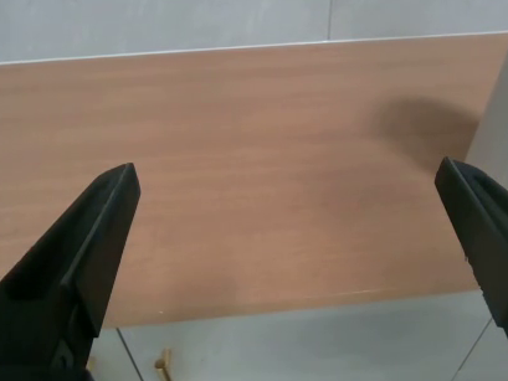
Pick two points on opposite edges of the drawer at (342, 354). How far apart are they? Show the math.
Real span ≈ 38.4 cm
Edges: (141, 375), (474, 341)
Span in pixels = √((474 − 141)² + (375 − 341)²) = 335 px
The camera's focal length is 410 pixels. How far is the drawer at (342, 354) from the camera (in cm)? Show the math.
Depth = focal length × real span / span in pixels = 410 × 38.4 / 335 = 47.0 cm
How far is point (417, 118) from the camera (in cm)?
59.9
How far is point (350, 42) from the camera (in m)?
0.83
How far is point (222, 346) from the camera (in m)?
0.40
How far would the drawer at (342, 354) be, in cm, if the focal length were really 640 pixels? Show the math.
Depth = focal length × real span / span in pixels = 640 × 38.4 / 335 = 73.4 cm
